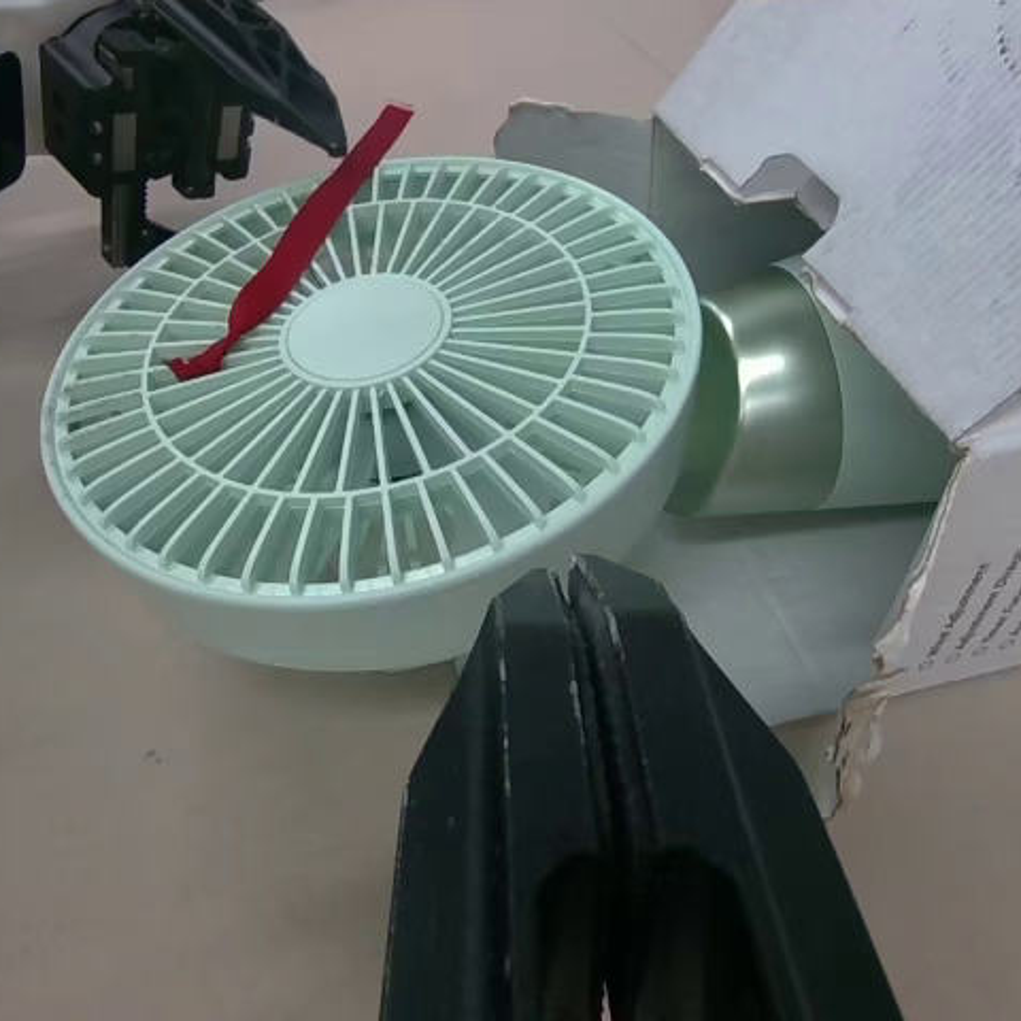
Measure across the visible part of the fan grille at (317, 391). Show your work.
Real size ≈ 12.7 cm
Edges: (45, 457), (695, 301)
Size in the image = √((695 − 45)² + (457 − 301)²) = 668 px
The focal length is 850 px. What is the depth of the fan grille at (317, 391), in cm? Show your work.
Depth = focal length × real size ÷ size in the image = 850 × 12.7 ÷ 668 = 16.2 cm
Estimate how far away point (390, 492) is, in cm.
14.1
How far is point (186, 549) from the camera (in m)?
0.141
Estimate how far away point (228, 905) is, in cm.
16.9
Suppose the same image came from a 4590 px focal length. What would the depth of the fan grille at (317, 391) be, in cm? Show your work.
Depth = focal length × real size ÷ size in the image = 4590 × 12.7 ÷ 668 = 87.3 cm
